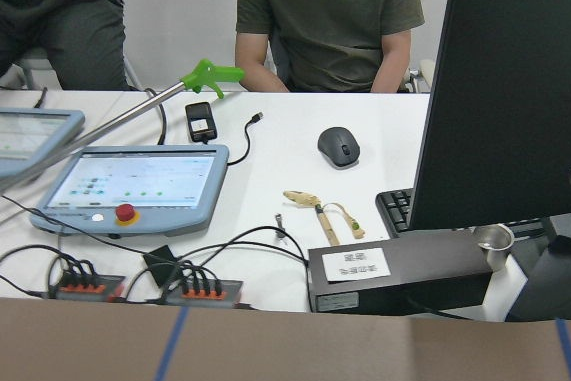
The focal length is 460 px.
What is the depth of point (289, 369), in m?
0.454
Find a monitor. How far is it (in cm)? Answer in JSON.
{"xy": [540, 107], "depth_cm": 43.1}
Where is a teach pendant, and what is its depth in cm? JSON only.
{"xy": [130, 186], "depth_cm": 79.6}
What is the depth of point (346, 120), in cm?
97.7
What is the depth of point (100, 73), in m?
1.272
